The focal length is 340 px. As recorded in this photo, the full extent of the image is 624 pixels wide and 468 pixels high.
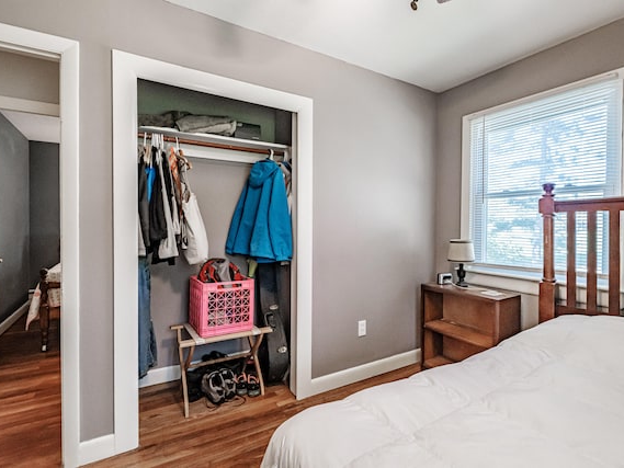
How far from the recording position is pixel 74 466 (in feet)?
5.31

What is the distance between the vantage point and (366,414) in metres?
1.03

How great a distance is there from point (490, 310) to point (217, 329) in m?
1.85

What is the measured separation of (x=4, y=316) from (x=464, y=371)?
4651 mm

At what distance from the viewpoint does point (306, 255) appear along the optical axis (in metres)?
2.32

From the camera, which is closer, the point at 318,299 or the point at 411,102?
the point at 318,299

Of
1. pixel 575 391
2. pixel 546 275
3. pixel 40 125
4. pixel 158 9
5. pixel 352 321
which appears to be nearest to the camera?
pixel 575 391

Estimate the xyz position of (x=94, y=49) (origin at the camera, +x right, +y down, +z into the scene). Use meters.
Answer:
(-1.06, -0.90, 1.62)

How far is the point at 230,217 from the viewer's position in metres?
2.74

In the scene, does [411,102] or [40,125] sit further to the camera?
[40,125]

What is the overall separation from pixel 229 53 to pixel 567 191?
7.44 feet

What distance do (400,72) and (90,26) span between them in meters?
2.05

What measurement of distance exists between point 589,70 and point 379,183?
1.41 meters

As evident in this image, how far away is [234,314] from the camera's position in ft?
7.52

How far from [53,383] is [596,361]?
10.9 feet

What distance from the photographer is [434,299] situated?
2825mm

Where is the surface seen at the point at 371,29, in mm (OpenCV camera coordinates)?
(354, -1233, 2040)

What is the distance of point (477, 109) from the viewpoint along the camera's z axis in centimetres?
271

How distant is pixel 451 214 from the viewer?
2.92 metres

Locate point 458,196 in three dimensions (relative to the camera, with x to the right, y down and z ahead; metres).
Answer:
(1.22, -0.31, 2.84)

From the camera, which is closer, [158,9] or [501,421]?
[501,421]

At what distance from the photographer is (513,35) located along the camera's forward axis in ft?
6.96

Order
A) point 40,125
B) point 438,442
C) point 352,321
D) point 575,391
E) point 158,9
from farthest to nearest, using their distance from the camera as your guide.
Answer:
point 40,125 > point 352,321 > point 158,9 > point 575,391 > point 438,442
